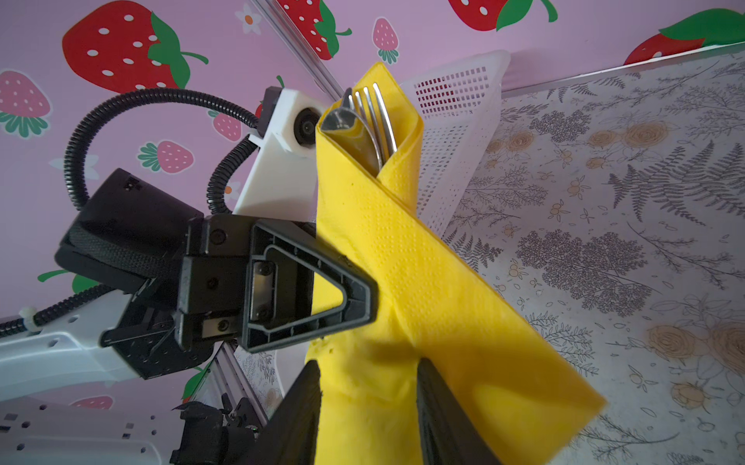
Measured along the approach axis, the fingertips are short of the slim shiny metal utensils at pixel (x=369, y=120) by 60 millimeters.
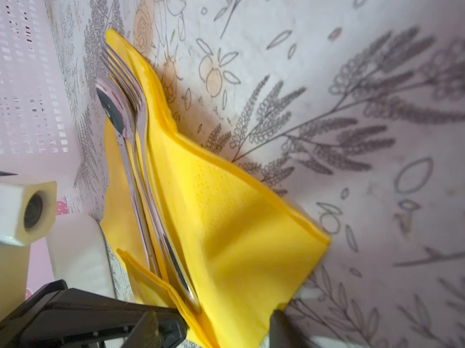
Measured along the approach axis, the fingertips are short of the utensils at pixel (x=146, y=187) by 91 millimeters.
